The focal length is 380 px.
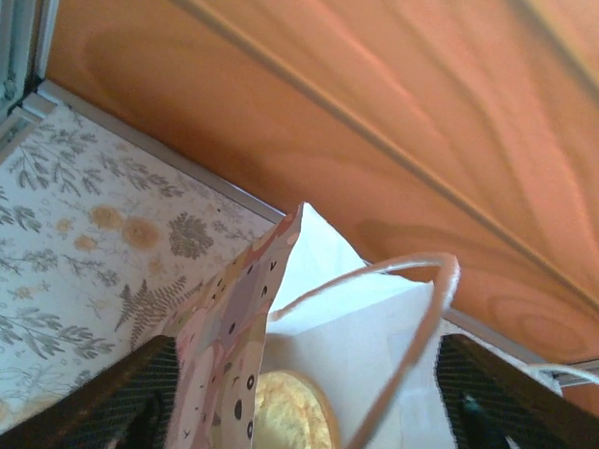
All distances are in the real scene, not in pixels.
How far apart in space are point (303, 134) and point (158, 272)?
24.6cm

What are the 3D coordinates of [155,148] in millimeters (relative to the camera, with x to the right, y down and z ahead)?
(-191, -101, 499)

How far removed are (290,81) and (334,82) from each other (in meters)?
0.050

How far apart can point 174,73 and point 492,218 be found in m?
0.491

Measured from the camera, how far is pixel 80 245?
38.0 centimetres

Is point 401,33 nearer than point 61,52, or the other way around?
point 401,33

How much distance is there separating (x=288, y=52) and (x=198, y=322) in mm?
306

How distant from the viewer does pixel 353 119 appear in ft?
1.527

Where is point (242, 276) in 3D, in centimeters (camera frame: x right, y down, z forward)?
(-3.3, 3.0, 21.7)

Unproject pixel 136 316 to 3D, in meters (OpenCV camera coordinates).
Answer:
(-0.166, 0.093, 0.382)

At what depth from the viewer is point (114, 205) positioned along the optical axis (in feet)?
1.384

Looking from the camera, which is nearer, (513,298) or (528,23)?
(528,23)

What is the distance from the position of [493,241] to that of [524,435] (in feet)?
2.003

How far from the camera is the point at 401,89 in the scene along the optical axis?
42.6 centimetres

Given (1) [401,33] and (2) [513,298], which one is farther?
(2) [513,298]

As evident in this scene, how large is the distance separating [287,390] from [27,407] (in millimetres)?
214

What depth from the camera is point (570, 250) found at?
60.0 cm

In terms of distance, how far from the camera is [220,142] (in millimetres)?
515

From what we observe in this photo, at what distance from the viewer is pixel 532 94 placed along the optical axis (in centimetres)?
41.1

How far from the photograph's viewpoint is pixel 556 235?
0.578 m

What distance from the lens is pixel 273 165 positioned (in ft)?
1.759

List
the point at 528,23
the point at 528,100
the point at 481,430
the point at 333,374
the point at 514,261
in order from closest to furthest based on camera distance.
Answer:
the point at 481,430, the point at 333,374, the point at 528,23, the point at 528,100, the point at 514,261

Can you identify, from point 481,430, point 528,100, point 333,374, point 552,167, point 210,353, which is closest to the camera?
point 481,430
